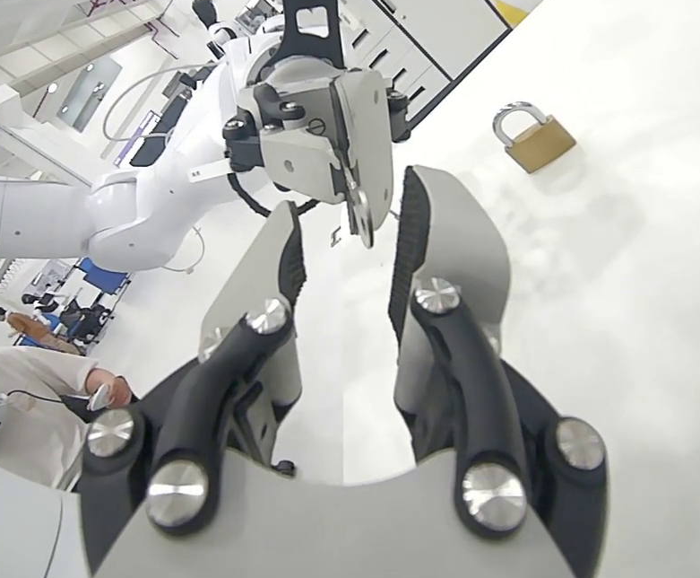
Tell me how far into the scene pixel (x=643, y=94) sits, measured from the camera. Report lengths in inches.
11.9 inches from the camera.
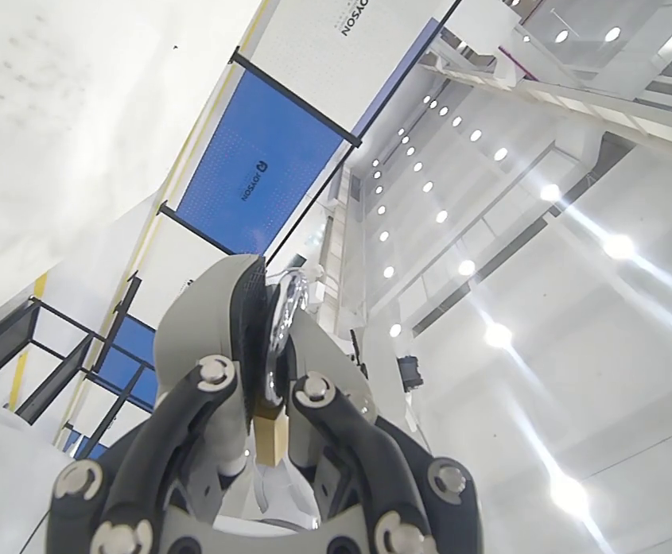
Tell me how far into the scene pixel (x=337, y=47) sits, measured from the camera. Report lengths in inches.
113.3 inches from the camera.
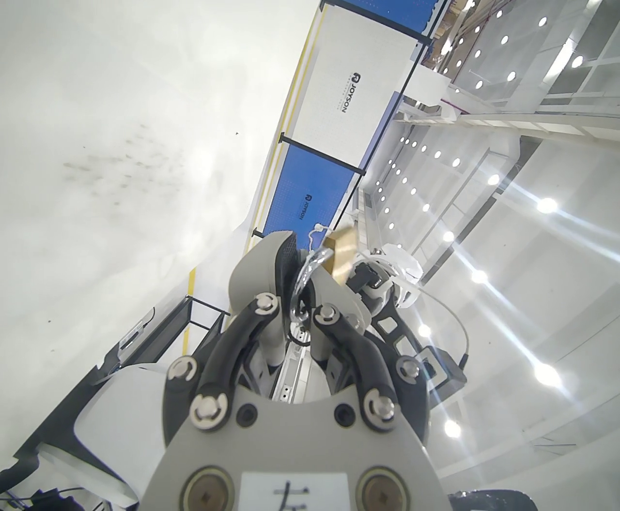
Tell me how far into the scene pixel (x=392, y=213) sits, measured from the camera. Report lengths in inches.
428.1 inches from the camera.
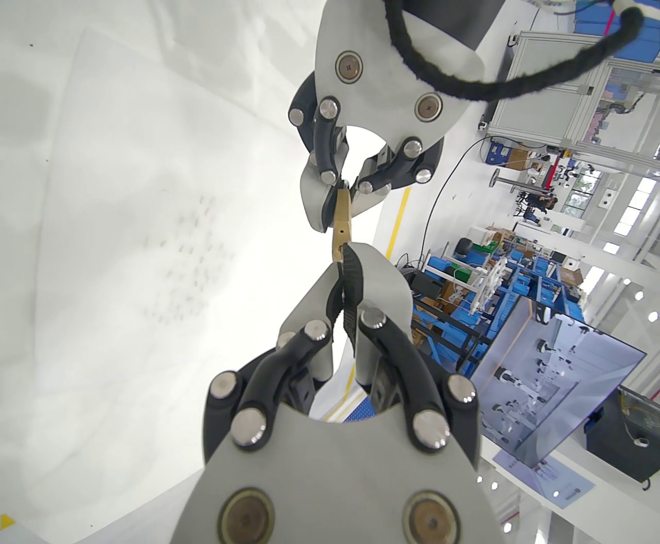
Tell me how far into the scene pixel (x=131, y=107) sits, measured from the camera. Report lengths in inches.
6.8 inches from the camera.
